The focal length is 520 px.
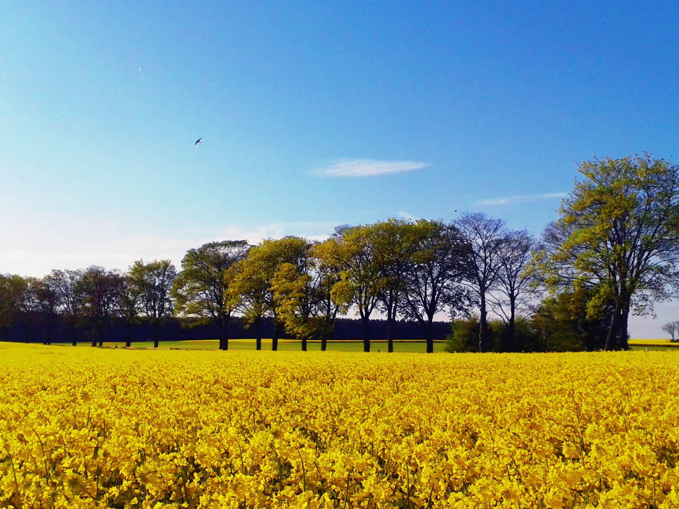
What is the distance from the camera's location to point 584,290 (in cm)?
2685

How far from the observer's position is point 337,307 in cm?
3737

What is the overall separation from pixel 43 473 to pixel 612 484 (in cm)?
455

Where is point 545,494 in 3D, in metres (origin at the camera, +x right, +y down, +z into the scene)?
(1.42, 1.66, 3.53)

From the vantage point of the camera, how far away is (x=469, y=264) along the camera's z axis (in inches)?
1383

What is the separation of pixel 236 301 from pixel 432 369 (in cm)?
2915

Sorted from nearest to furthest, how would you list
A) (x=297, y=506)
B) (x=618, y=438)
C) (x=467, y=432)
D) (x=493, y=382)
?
(x=297, y=506)
(x=618, y=438)
(x=467, y=432)
(x=493, y=382)

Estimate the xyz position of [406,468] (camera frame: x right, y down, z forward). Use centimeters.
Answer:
(57, 181, 435)

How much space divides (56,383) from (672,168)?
28.5 meters

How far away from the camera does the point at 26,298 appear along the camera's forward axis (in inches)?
2155

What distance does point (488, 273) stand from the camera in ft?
116

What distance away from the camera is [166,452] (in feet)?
17.2

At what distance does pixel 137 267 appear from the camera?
52952 millimetres

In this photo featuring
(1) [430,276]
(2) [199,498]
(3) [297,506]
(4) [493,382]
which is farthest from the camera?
(1) [430,276]

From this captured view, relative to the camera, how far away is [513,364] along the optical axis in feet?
48.0

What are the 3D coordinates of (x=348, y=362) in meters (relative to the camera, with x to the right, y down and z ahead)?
(0.29, 3.27, 15.59)

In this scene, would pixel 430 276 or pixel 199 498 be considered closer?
pixel 199 498

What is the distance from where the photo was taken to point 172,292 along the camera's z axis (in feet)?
150

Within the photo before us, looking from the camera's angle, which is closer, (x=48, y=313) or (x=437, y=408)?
(x=437, y=408)

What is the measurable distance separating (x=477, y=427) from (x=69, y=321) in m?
57.5

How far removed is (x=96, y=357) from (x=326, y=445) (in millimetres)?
16548

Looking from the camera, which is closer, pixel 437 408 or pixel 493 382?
pixel 437 408

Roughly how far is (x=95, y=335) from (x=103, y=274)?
6559 mm
